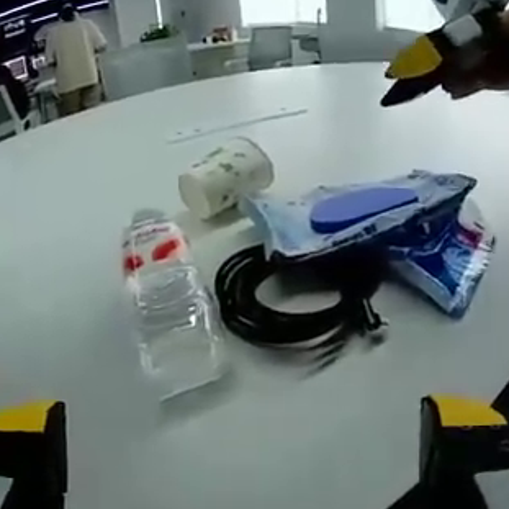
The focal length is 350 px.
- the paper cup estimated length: 3.9 inches.
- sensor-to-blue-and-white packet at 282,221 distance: 11.6 inches.
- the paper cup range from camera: 13.2 inches.
